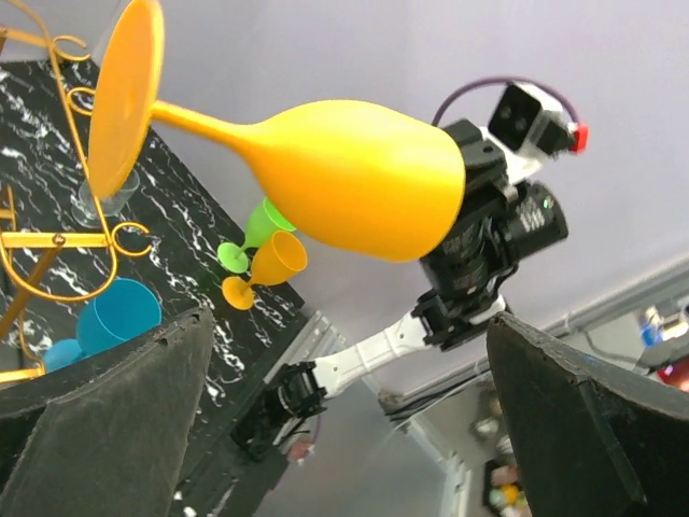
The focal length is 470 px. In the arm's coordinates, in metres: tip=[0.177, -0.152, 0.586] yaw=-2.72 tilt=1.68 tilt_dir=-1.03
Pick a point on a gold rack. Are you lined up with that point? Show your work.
Gold rack: at (22, 239)
Spot straight below the gripper: below the image
Error right in the image: about -0.096 m
Error up in the image: about 0.164 m
Image right, in the arm's axes = (cos(yaw), sin(yaw)) = (cos(-2.72), sin(-2.72)) = (-0.912, -0.409)
Image up, in the arm's axes = (-sin(yaw), cos(yaw)) = (0.409, -0.912)
Move = error right * image right + error up * image up = -0.096 * (-0.912, -0.409) + 0.164 * (0.409, -0.912) = (0.155, -0.110) m
New position = tip + move = (0.177, -0.152) + (0.155, -0.110) = (0.332, -0.262) m
Length of the move = sqrt(0.155^2 + (-0.110)^2) = 0.190 m
Lined up (within 0.02 m)? 0.190 >= 0.02, so no
